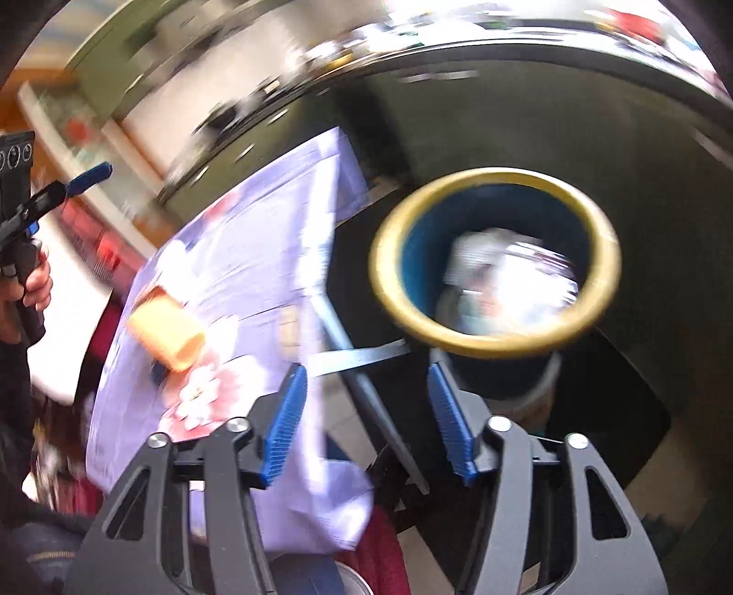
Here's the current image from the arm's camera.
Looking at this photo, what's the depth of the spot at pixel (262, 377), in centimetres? The distance from the camera to the spot at pixel (262, 377) is 18.9 centimetres.
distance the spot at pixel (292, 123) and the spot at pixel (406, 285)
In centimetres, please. The spot at pixel (406, 285) lies at a distance from the spot at pixel (292, 123) of about 178.8 centimetres.
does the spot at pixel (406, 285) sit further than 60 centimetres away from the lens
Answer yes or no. No.
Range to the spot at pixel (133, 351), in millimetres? From where the picture was taken, the spot at pixel (133, 351) is about 354 millimetres away.
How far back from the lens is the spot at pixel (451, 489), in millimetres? The spot at pixel (451, 489) has a depth from the camera of 620 millimetres.
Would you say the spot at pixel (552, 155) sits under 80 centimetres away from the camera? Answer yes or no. Yes.
